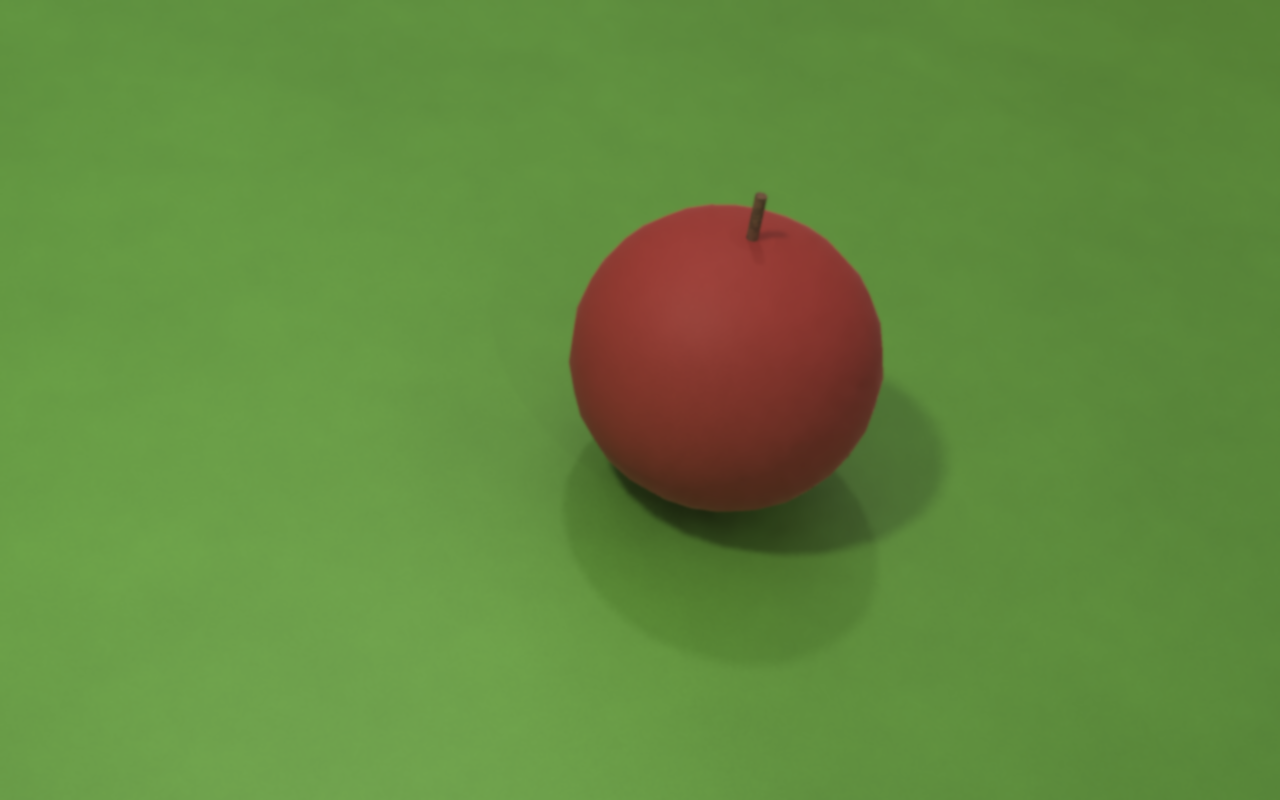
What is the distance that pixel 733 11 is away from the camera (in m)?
0.57

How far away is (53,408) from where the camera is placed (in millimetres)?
371

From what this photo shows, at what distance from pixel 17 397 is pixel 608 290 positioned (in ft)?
0.43

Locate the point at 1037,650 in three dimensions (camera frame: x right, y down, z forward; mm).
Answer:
(82, 51, 356)

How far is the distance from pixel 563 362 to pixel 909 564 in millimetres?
95

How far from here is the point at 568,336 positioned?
1.367ft

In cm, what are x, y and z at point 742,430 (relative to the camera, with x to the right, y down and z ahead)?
(2.0, 0.6, 33.8)

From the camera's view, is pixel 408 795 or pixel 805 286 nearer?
pixel 408 795

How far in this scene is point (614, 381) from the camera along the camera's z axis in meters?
0.34

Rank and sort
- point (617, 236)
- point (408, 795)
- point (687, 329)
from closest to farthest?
point (408, 795) < point (687, 329) < point (617, 236)

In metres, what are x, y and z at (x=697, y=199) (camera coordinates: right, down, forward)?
(0.016, -0.055, 0.473)

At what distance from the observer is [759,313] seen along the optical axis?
0.34m

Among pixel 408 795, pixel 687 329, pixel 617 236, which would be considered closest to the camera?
pixel 408 795

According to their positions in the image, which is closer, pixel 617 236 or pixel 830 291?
pixel 830 291

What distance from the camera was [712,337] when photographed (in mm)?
336

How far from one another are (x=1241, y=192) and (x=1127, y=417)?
0.433ft

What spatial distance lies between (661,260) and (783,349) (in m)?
0.03

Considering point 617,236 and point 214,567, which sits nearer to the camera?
point 214,567

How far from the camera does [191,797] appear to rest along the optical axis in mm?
299

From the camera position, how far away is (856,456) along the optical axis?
0.40m

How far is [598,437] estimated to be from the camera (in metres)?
0.36

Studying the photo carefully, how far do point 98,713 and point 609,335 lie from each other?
0.392 ft

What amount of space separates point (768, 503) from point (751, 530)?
1.6 cm
